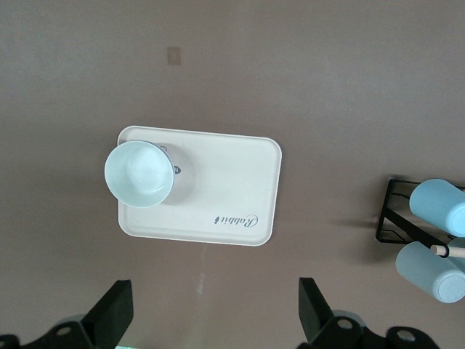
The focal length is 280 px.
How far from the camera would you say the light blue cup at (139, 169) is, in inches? 20.5 in.
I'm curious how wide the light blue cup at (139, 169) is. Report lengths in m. 0.118 m.
